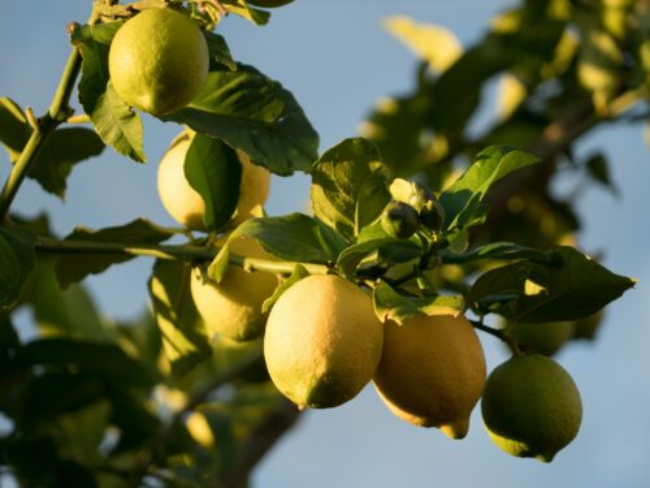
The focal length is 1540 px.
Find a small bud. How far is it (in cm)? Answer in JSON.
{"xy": [399, 220], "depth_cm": 83.5}
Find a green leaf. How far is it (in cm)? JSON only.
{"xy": [547, 289], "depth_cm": 91.0}
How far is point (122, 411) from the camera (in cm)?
128.6
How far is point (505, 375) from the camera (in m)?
0.898
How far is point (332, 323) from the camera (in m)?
0.827
